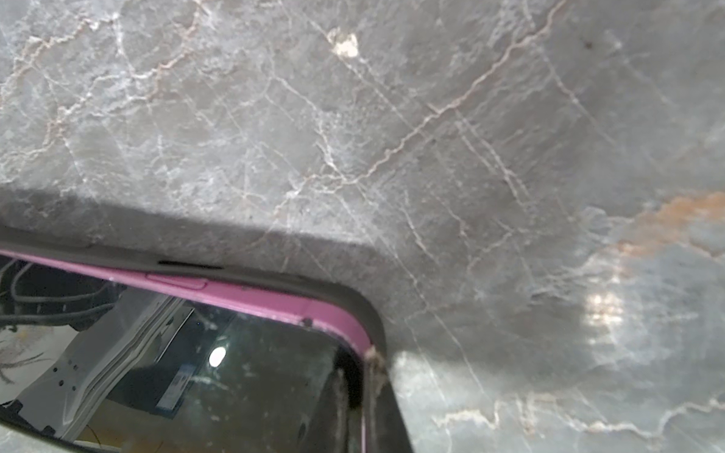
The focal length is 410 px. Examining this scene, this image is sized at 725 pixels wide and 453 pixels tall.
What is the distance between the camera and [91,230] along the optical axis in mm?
126

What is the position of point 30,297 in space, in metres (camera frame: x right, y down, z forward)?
(-0.105, 0.020, 0.133)

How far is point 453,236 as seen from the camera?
97mm

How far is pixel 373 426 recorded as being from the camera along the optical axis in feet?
0.26

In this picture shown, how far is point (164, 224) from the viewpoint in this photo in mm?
118

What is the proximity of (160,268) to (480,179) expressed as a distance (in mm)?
87

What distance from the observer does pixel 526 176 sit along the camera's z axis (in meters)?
0.09

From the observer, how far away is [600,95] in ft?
0.26

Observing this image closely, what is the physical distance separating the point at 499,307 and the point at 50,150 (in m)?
0.13

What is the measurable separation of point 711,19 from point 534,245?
5.0 cm

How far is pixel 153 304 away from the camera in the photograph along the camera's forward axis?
123 millimetres

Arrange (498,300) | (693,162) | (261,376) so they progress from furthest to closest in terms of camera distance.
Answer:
1. (261,376)
2. (498,300)
3. (693,162)

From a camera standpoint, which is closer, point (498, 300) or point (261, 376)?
point (498, 300)

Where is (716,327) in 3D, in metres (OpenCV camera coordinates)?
(0.072, 0.018, 0.090)

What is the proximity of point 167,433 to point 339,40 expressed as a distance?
0.12 m

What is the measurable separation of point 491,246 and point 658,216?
32 millimetres

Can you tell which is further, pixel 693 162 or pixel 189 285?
pixel 189 285

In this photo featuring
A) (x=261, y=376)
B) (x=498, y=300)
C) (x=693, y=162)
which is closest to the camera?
(x=693, y=162)

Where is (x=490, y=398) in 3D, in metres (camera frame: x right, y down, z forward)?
(0.031, 0.038, 0.110)

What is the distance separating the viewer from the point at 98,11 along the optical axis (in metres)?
0.10

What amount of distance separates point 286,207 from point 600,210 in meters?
0.07

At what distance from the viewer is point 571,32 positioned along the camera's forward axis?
75 mm
